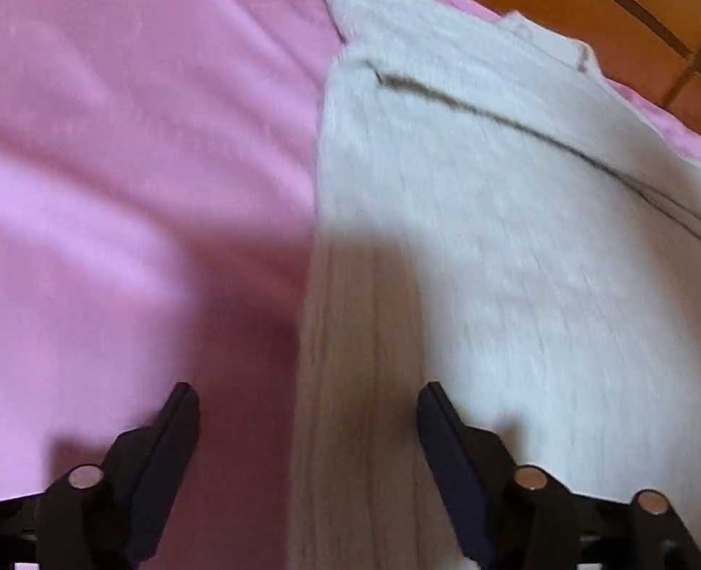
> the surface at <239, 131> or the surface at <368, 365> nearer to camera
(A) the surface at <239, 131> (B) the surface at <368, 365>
B
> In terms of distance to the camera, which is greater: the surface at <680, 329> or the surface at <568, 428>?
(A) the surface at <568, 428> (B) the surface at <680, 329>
B
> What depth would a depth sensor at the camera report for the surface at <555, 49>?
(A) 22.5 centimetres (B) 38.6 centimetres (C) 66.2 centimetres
B
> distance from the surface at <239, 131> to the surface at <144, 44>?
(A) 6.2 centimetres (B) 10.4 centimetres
B
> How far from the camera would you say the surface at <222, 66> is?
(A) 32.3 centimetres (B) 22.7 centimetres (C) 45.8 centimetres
B
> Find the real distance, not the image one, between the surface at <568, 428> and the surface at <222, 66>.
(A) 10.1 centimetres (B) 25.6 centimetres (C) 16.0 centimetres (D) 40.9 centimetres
B
